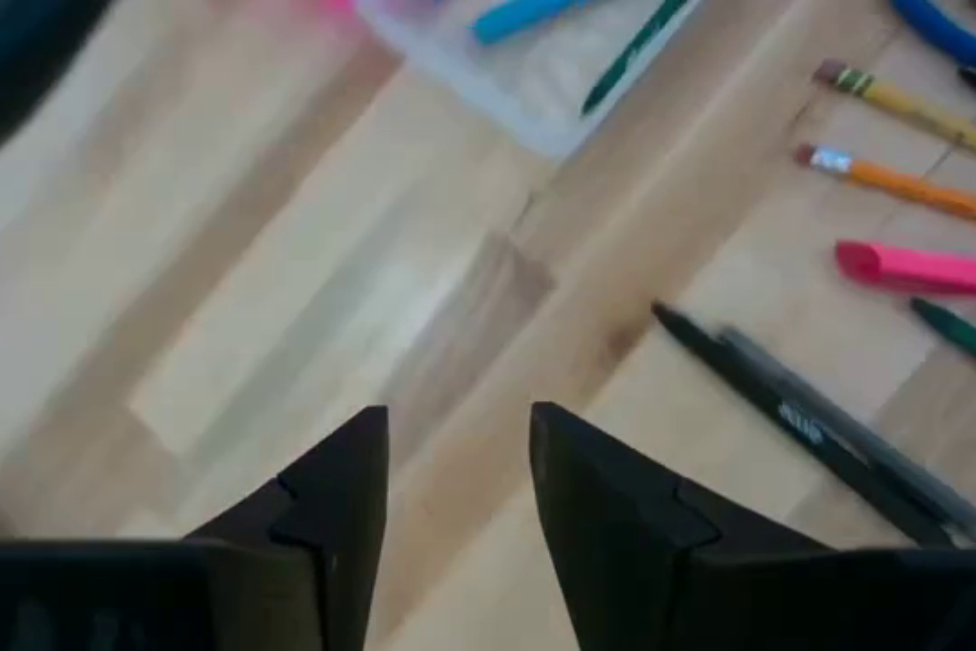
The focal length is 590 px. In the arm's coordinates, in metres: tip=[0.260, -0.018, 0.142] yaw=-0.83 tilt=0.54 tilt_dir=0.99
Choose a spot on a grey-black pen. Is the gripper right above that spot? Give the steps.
Grey-black pen: pixel (832, 418)
Spot straight below the gripper: (484, 434)
Offset right in the image ≈ 0.139 m
Offset up in the image ≈ 0.007 m
Image right, in the arm's axes = (cos(yaw), sin(yaw)) = (cos(-0.83), sin(-0.83)) = (0.675, -0.738)
Image up, in the arm's axes = (-sin(yaw), cos(yaw)) = (0.738, 0.675)
Move = offset right * image right + offset up * image up = 0.139 * (0.675, -0.738) + 0.007 * (0.738, 0.675) = (0.099, -0.098) m
New position = tip + move = (0.260, -0.018) + (0.099, -0.098) = (0.359, -0.116) m
Length of the move = sqrt(0.099^2 + (-0.098)^2) = 0.139 m
Lined up (within 0.02 m)? 0.139 >= 0.02, so no
